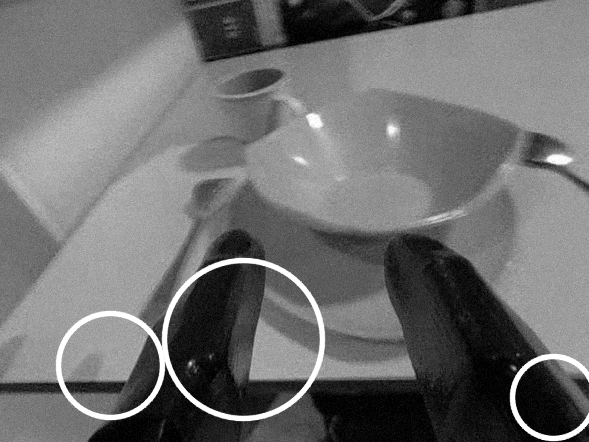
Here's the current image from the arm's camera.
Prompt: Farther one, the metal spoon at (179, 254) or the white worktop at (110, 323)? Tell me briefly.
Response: The metal spoon is the more distant one.

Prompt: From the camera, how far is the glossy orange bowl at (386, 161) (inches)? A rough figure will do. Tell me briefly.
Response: Its depth is about 13 inches.

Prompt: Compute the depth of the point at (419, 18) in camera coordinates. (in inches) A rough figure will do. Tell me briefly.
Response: Looks like 33 inches.

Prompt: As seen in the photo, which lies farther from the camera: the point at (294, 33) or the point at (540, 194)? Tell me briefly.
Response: Probably the point at (294, 33).

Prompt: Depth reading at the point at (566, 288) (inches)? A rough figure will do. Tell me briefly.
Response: It's about 9 inches away.

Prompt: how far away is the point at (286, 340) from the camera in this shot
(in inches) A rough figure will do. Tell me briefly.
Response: Approximately 9 inches.

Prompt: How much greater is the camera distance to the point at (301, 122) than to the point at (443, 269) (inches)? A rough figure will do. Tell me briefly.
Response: by 11 inches

